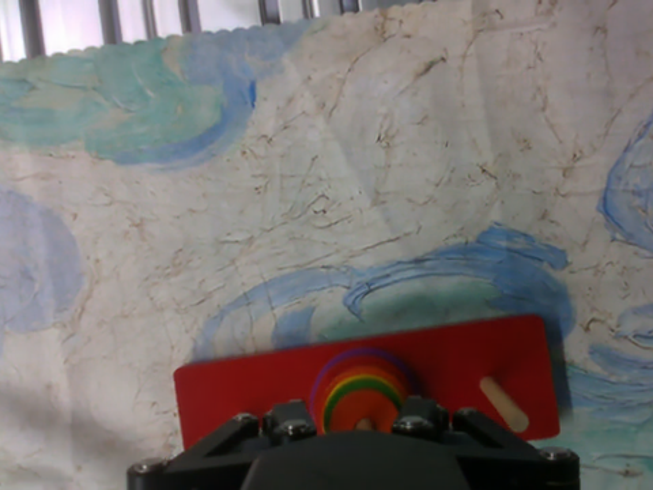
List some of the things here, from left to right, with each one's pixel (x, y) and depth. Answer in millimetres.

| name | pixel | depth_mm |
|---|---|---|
| colorful stacking ring | [358, 384] | 234 |
| red wooden peg board | [449, 364] | 292 |

